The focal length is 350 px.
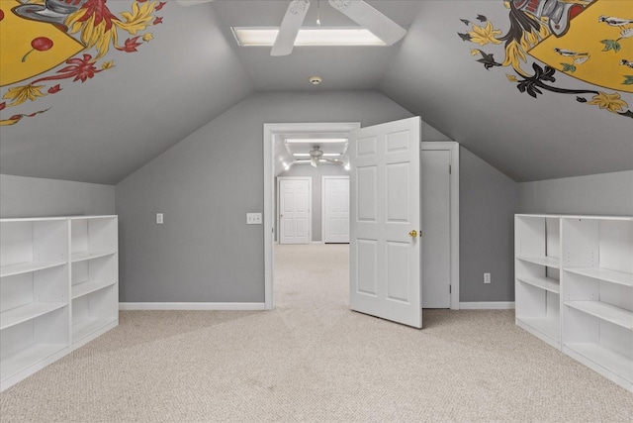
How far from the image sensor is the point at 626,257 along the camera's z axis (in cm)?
262

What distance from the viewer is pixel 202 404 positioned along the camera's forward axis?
211cm

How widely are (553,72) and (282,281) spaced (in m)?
4.41

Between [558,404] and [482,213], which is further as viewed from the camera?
[482,213]

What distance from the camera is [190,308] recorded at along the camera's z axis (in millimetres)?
4016

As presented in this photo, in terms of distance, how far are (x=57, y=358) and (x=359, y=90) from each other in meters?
3.77

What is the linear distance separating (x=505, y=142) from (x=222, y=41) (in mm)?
2611

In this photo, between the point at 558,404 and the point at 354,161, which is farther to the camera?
the point at 354,161

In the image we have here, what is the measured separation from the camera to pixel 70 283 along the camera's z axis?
2.89 m

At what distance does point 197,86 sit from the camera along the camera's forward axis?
3148mm

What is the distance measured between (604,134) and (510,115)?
0.64 m

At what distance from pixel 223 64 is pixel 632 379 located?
3.77 metres

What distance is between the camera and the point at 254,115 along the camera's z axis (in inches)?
159

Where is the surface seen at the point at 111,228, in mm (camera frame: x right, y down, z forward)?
(-2062, 169, 3518)

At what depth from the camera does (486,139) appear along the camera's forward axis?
11.1 ft

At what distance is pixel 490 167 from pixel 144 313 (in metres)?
4.18

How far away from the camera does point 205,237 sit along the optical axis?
4043 mm

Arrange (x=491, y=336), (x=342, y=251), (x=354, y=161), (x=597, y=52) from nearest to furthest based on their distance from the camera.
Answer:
(x=597, y=52), (x=491, y=336), (x=354, y=161), (x=342, y=251)

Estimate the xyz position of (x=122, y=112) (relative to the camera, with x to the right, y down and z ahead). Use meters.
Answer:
(-1.53, -0.78, 2.76)

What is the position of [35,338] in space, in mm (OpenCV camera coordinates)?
(-2292, 1031, 2852)

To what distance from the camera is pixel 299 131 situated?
403 centimetres

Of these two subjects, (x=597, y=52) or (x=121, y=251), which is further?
(x=121, y=251)

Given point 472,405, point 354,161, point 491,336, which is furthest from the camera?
point 354,161
